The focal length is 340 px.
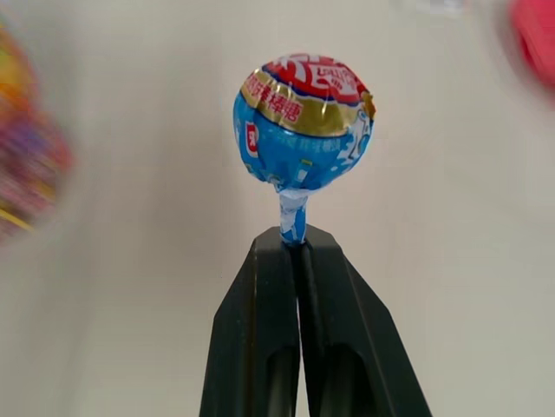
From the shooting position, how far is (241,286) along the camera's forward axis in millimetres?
70

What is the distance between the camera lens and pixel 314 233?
0.281 ft

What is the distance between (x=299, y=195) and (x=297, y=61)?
0.031 meters

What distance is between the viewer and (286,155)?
0.238ft

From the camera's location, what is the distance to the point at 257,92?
0.076m

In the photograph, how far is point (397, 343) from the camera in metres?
0.060

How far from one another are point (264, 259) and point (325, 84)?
0.040m

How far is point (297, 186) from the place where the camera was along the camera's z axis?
0.244 feet

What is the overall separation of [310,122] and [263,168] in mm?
14

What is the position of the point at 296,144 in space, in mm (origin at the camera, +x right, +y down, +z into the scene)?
(5, -13, 72)

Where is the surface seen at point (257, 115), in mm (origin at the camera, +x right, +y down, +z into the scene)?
(-3, -20, 74)

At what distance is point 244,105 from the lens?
0.253 feet

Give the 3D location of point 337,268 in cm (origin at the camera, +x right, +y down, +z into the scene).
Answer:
(1.5, 1.4, 7.4)

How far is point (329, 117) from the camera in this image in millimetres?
71

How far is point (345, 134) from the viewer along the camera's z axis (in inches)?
2.85
